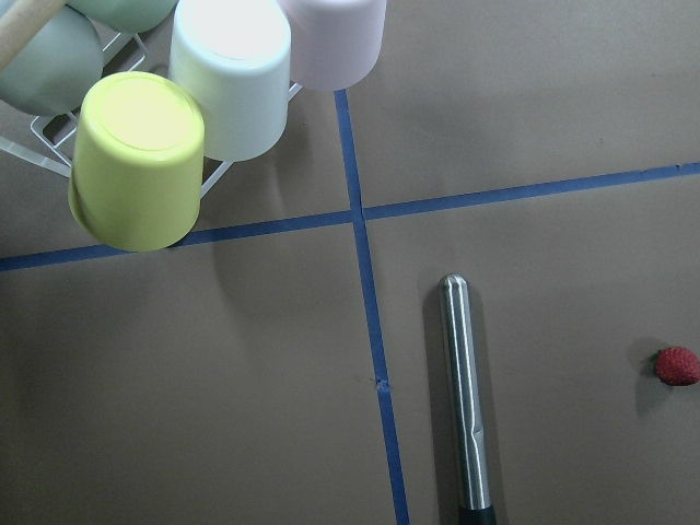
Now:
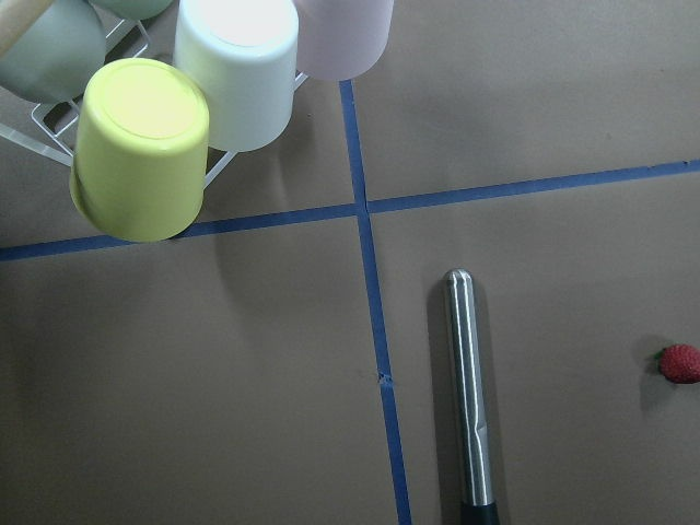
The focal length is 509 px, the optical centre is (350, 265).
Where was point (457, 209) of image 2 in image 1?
[452, 215]
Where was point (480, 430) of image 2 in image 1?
[477, 434]
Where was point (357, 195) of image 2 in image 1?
[352, 202]
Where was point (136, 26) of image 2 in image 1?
[133, 39]
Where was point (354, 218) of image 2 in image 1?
[350, 224]
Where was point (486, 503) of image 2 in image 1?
[483, 507]
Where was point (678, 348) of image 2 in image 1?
[673, 350]
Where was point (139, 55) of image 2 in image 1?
[136, 66]
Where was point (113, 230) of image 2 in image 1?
[111, 240]
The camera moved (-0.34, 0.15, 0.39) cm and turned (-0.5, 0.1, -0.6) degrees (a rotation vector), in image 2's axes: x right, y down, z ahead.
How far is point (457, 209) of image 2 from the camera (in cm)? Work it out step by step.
Same point in image 1: (452, 215)
Lens distortion: small
Without the rotation = (452, 215) rotated by (0.5, -0.1, 0.6) degrees = (452, 212)
Shift in x = 452 - 457 = -5 px, too small to triangulate
Depth by eye ≈ 39.8 cm
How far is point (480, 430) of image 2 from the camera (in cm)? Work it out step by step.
Same point in image 1: (477, 434)
Lens distortion: small
Without the rotation = (477, 434) rotated by (0.5, -0.1, 0.6) degrees = (474, 430)
Shift in x = 474 - 480 = -6 px, too small to triangulate
Depth by eye ≈ 37.2 cm
